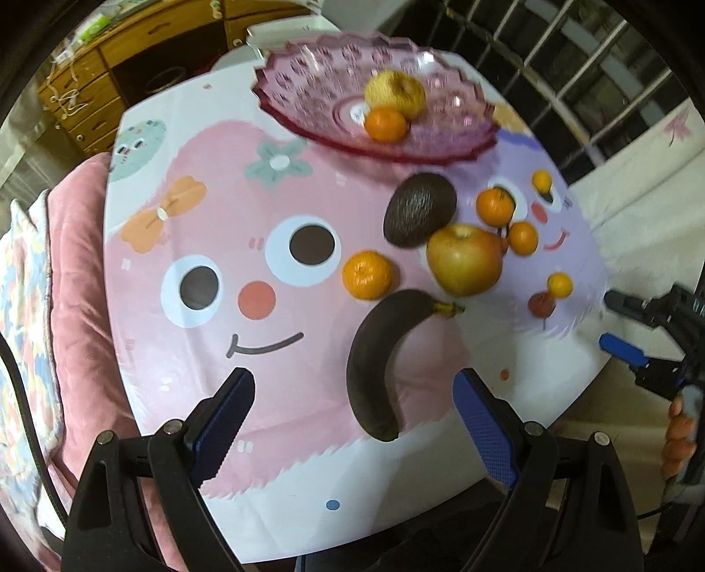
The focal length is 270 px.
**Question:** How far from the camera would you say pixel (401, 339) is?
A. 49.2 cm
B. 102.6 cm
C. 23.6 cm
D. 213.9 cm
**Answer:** C

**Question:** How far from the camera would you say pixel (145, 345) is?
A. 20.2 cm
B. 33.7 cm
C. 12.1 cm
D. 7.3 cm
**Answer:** A

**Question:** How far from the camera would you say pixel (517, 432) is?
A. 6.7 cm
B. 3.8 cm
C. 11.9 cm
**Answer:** A

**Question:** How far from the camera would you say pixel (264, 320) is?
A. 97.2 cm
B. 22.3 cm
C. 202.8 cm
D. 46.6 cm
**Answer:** B

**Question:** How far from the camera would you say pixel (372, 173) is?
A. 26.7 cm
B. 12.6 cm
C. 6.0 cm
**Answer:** A

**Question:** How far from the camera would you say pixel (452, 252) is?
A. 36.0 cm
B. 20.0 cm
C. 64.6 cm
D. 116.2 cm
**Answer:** B

